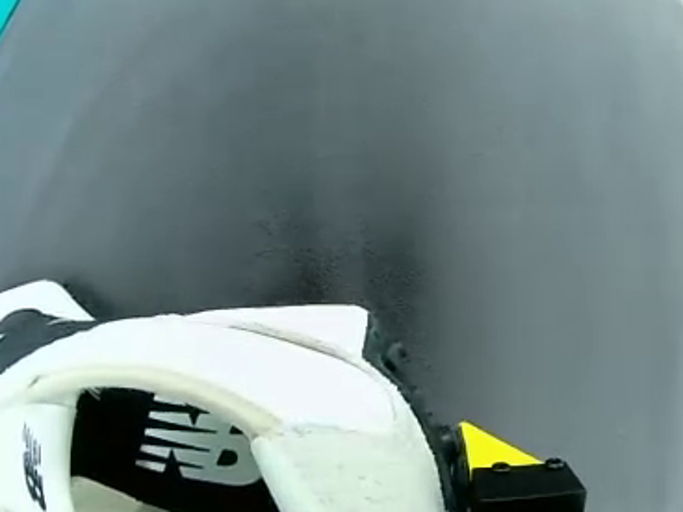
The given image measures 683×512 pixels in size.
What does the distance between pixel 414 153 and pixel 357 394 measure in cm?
14.7

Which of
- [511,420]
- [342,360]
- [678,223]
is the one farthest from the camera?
[678,223]

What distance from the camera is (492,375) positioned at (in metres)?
0.18

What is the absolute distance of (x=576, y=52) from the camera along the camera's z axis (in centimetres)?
21.6

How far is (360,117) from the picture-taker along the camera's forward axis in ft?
0.65

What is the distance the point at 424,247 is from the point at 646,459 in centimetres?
21.3

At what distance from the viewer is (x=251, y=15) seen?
0.673 ft

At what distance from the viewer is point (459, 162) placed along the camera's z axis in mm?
197

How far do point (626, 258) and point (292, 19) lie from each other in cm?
25.3

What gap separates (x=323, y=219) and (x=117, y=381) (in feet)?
0.42

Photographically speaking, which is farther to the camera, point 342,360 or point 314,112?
point 314,112

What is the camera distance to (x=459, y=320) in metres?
0.19

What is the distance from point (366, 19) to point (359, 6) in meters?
0.01

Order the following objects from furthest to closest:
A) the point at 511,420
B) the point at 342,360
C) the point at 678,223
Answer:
1. the point at 678,223
2. the point at 511,420
3. the point at 342,360

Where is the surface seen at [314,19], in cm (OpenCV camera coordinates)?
(-2.3, -14.1, 20.6)

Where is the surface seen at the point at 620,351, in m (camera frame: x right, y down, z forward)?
(0.165, 0.058, 0.187)

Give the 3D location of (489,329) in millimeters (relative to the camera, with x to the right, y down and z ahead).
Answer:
(74, 37, 186)

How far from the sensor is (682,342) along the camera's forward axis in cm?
18.9

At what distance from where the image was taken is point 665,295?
0.19 m

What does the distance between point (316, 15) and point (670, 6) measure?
14.92 inches

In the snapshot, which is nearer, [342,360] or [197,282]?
[342,360]

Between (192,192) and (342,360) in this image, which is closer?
(342,360)

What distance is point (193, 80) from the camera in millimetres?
197
